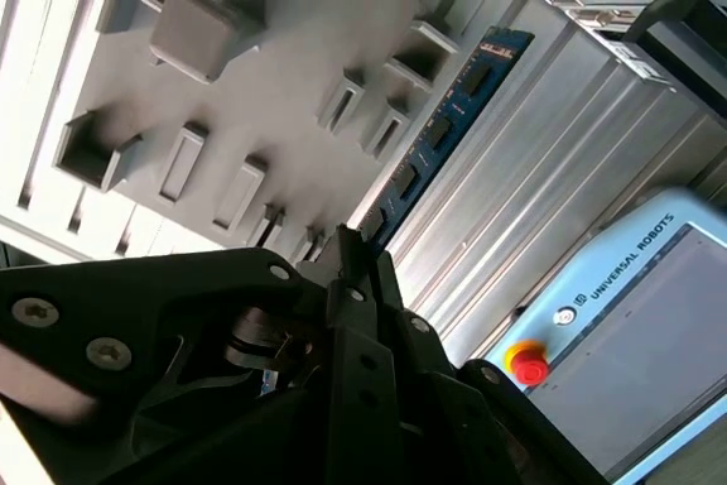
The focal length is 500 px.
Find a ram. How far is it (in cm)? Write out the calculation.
Position in the image: (451, 121)
Edge pixels: (367, 235), (513, 30)
Apparent size = √((513 - 367)² + (235 - 30)²) = 252 px
True size ≈ 7.3 cm
Distance from the camera = focal length × true size / apparent size = 500 × 7.3 / 252 = 14.5 cm
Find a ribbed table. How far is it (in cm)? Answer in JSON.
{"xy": [549, 140], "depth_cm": 36.3}
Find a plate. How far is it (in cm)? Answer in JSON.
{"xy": [261, 89], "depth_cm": 33.8}
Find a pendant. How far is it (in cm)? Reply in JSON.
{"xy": [626, 340], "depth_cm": 42.2}
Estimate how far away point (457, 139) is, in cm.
14.7
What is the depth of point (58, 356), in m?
0.071
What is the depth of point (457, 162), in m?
0.370
